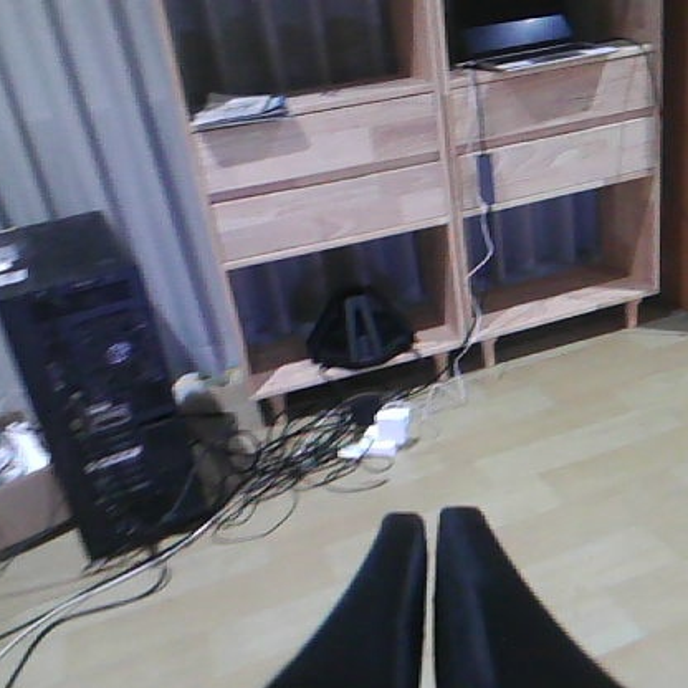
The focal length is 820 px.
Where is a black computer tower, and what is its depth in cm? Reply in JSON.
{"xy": [86, 381], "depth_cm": 154.0}
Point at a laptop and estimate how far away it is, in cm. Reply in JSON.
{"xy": [523, 35], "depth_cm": 207.7}
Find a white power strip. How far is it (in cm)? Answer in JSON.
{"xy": [384, 432], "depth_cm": 194.5}
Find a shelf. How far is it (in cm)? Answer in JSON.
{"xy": [336, 200], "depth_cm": 190.0}
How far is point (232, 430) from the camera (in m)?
2.108
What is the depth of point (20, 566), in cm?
169.9
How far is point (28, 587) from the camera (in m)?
1.632
